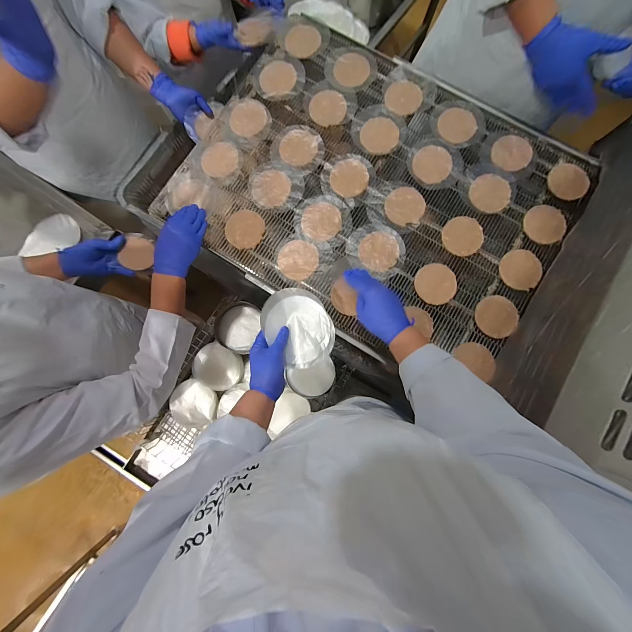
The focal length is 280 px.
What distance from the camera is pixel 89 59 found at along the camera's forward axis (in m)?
0.697

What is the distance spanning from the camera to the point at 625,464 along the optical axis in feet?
0.956

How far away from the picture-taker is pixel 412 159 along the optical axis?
629 mm

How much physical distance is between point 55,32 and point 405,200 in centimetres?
80.6

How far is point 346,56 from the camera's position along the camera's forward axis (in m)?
0.668

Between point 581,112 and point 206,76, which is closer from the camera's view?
point 581,112

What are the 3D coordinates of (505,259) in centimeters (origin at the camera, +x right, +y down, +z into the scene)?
(39.8, -11.8, 58.8)

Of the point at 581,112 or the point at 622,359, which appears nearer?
the point at 622,359

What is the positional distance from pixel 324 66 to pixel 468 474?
84.4 centimetres

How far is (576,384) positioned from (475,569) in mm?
333

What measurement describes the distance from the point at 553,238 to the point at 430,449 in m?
0.599

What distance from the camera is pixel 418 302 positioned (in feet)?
1.929

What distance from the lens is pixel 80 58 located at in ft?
2.187

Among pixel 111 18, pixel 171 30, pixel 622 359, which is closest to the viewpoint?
pixel 622 359

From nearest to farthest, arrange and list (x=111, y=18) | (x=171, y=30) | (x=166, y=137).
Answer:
(x=111, y=18), (x=171, y=30), (x=166, y=137)

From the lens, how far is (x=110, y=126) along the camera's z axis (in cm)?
77.4

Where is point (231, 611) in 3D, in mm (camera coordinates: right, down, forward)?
(-35, 123, 120)

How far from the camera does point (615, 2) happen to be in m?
0.482

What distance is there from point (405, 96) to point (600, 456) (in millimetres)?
739

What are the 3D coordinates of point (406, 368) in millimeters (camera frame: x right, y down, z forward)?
(143, 83, 446)

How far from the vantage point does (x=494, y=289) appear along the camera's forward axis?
1.939 ft

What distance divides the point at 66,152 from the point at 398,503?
1044 millimetres

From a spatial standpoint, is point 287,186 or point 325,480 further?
point 287,186
